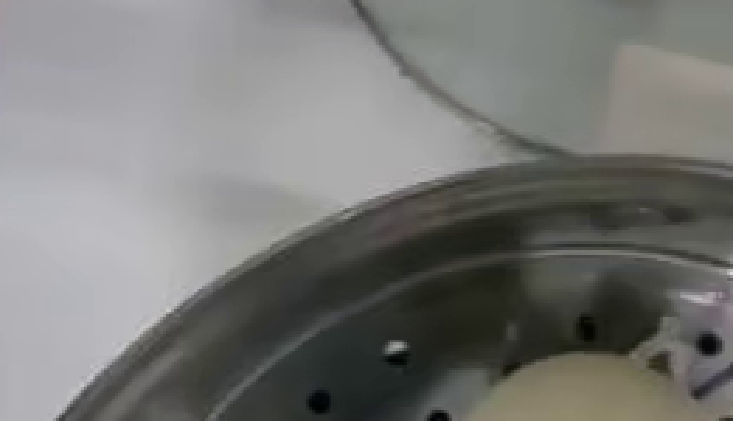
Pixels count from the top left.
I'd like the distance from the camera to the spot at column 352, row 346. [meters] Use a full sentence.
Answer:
The spot at column 352, row 346 appears at a camera distance of 0.248 m.
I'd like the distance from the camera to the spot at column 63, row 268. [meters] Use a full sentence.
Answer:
The spot at column 63, row 268 appears at a camera distance of 0.436 m.
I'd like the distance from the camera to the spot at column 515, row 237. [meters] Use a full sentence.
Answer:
The spot at column 515, row 237 appears at a camera distance of 0.231 m.
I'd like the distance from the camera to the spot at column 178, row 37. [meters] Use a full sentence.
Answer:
The spot at column 178, row 37 appears at a camera distance of 0.457 m.
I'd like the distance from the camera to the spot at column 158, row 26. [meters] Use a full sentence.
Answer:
The spot at column 158, row 26 appears at a camera distance of 0.459 m.
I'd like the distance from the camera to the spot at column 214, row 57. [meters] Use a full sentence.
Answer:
The spot at column 214, row 57 appears at a camera distance of 0.453 m.
